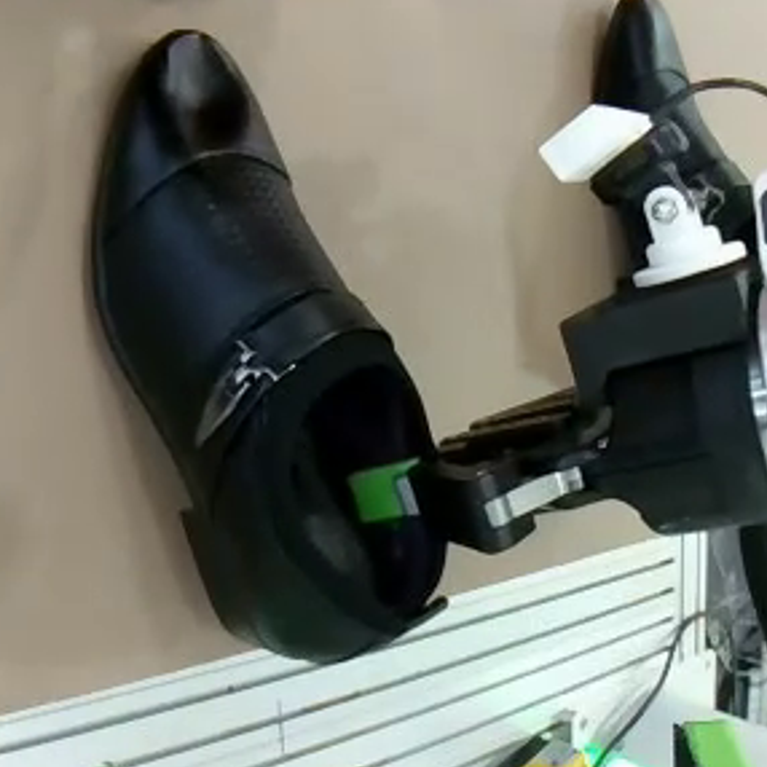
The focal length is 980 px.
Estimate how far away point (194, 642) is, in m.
0.45
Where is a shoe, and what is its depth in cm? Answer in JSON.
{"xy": [269, 379], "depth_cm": 35.7}
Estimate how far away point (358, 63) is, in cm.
47.2
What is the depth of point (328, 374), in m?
0.37
